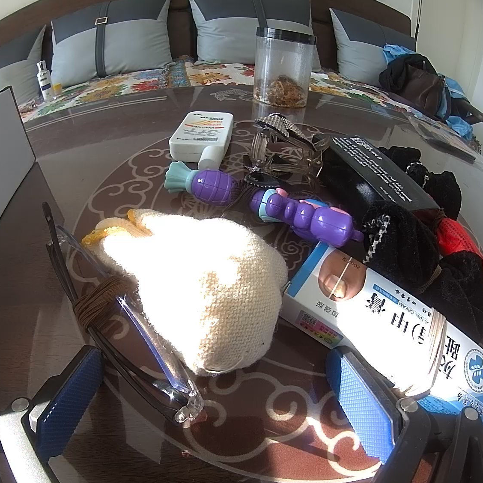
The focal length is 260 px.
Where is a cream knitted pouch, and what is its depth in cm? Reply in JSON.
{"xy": [207, 289], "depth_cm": 8.8}
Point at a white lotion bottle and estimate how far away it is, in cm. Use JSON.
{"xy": [201, 135], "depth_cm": 20.6}
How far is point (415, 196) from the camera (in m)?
0.14
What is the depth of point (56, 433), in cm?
6.5
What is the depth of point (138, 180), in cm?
19.4
